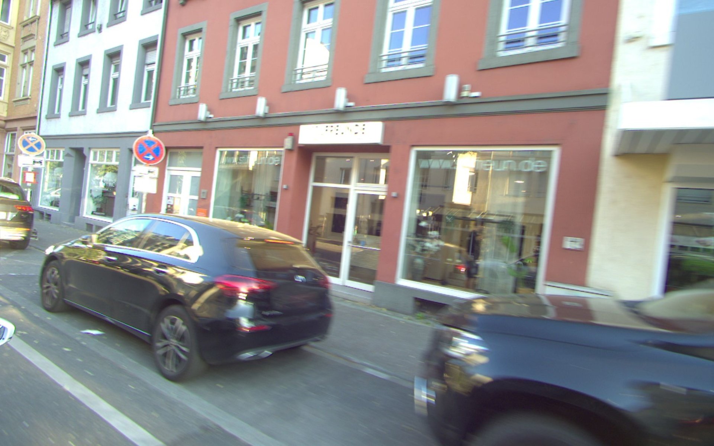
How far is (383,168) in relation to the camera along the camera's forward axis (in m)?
9.40

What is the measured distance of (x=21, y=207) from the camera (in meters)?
8.47

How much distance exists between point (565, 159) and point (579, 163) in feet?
0.66

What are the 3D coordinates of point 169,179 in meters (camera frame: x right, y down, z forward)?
(-5.93, -1.62, 11.49)

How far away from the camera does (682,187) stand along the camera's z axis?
4.77 m

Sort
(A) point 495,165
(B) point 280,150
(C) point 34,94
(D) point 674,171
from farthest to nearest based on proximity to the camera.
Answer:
(C) point 34,94 > (B) point 280,150 > (A) point 495,165 > (D) point 674,171

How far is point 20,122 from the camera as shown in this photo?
17657 mm

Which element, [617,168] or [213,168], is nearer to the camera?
[617,168]

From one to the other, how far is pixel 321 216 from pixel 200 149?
15.8 feet

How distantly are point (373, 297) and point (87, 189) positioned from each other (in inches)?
503

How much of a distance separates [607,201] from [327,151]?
17.5ft

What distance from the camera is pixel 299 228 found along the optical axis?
8.66m

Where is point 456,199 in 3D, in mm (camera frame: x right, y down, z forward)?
(3111, -1042, 11667)

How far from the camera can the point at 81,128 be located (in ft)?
46.6

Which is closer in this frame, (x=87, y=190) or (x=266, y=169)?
(x=266, y=169)

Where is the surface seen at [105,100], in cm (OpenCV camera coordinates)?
(-939, -471, 1360)

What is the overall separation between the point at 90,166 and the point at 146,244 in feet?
42.4

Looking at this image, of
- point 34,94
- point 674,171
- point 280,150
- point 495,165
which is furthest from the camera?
point 34,94

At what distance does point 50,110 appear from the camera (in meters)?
16.0

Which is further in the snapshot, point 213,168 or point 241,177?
point 241,177

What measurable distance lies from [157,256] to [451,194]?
9.13m

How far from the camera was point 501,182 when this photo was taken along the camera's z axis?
692 cm

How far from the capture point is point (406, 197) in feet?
22.6
